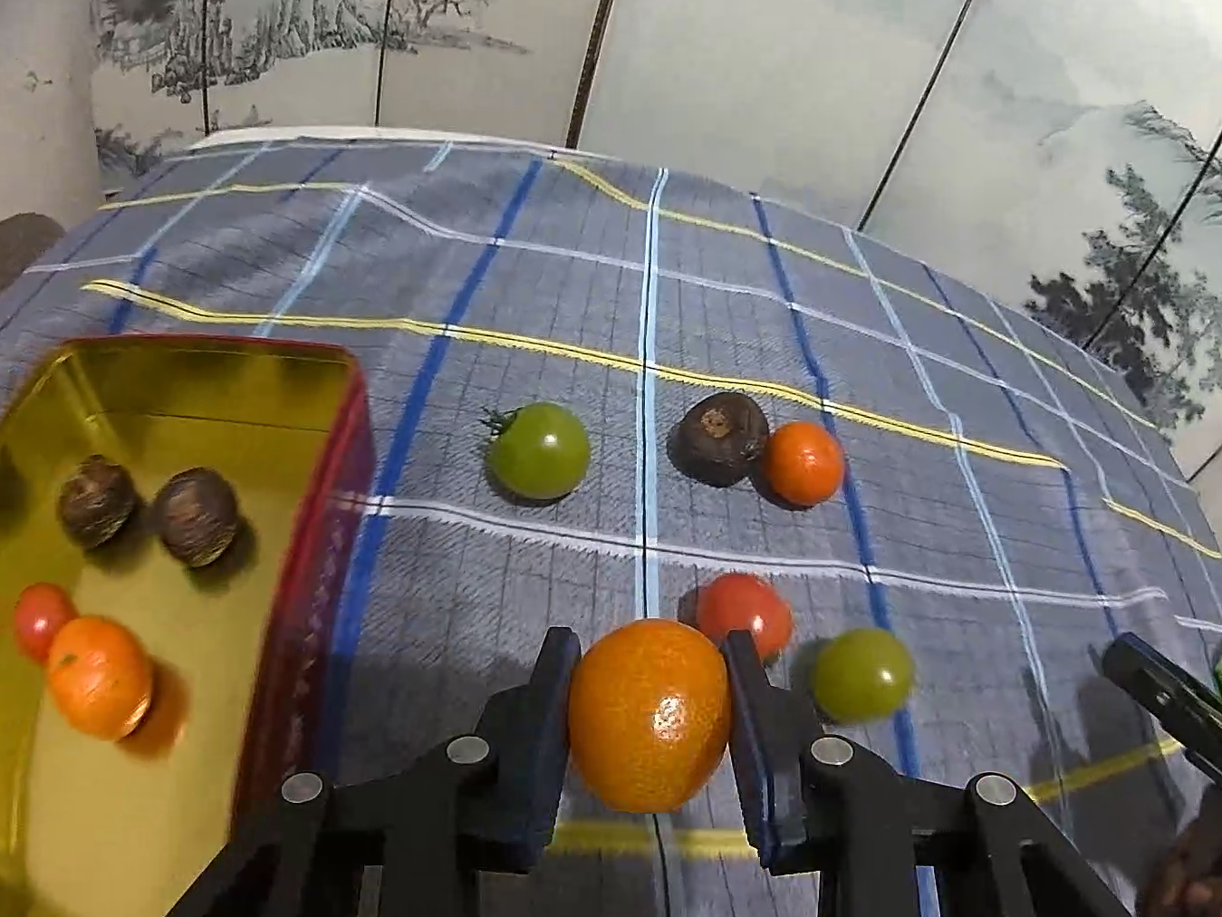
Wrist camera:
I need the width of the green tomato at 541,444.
3.8 cm

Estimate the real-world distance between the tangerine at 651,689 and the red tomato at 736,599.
9.2 cm

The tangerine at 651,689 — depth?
9.1 cm

